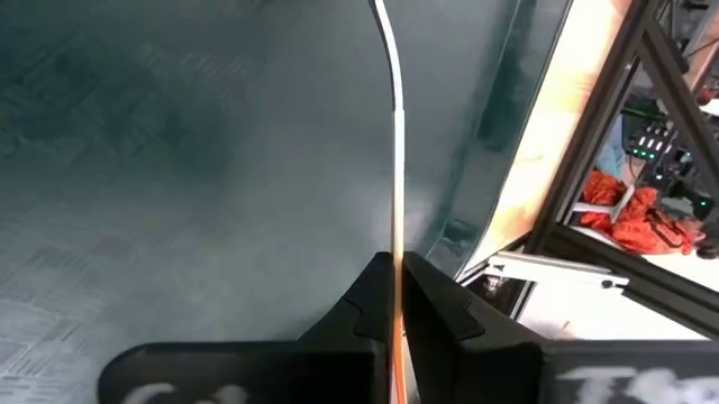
Need depth of the surface at x=32, y=128 from the camera.
Answer: 76 millimetres
how far away is the surface at x=466, y=291 from the camera in this shot
Answer: 79 millimetres
Could you check if the surface at x=278, y=42 is closer to the camera than 60 millimetres?
Answer: no
What is the Euclidean distance between the surface at x=683, y=310 and the surface at x=24, y=20?
Answer: 495 millimetres
38 millimetres: is the surface at x=24, y=20 farther than that from the camera?
Answer: yes
